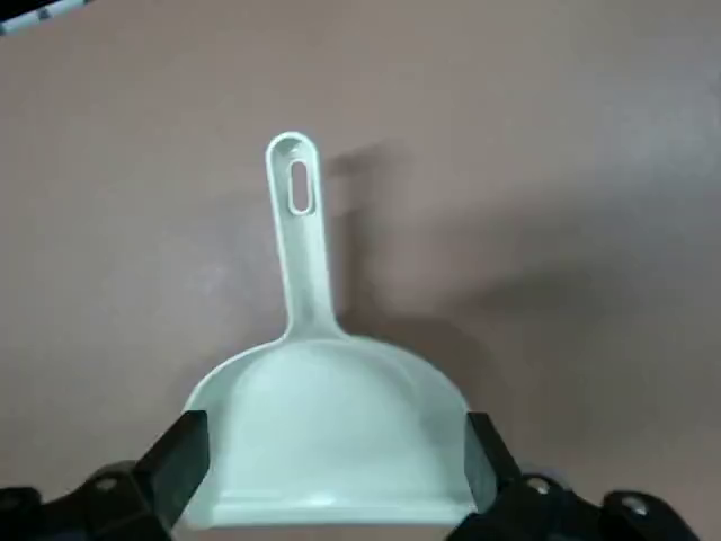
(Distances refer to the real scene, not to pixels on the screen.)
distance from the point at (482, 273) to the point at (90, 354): 32.9cm.
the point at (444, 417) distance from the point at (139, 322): 25.9cm.
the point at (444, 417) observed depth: 25.6cm.
